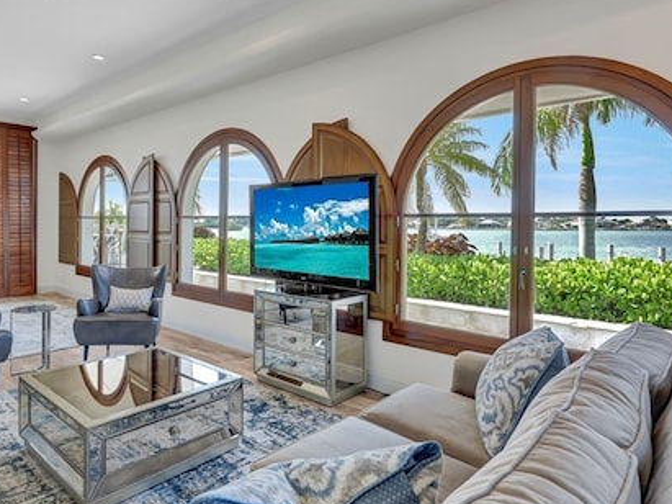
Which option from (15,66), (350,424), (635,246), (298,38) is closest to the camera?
(350,424)

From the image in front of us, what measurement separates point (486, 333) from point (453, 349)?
24cm

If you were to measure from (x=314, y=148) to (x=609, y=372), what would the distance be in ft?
10.2

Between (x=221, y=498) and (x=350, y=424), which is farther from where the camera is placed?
(x=350, y=424)

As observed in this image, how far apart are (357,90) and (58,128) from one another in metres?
5.04

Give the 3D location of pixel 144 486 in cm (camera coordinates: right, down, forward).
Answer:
(-92, 112, 220)

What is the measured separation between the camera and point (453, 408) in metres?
2.23

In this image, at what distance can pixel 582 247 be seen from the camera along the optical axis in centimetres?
308

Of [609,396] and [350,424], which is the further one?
[350,424]

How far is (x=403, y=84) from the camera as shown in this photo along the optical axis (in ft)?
11.7

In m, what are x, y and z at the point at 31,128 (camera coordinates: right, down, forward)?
(-5.02, -2.04, 7.16)

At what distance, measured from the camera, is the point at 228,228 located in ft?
16.3

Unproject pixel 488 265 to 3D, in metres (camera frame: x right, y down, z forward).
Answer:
(1.02, 0.09, 3.41)

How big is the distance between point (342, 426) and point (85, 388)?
4.98 ft

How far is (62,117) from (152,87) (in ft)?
8.37

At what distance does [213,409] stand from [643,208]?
2.70 metres

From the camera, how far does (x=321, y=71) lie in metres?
4.01

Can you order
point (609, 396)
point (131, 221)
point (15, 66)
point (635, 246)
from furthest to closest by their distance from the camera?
1. point (131, 221)
2. point (15, 66)
3. point (635, 246)
4. point (609, 396)

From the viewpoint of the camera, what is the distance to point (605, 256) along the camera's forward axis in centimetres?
304

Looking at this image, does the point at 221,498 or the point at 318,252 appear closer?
the point at 221,498

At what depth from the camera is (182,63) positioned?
172 inches

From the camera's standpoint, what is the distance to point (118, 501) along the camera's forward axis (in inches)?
82.7

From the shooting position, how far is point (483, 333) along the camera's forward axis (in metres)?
3.37
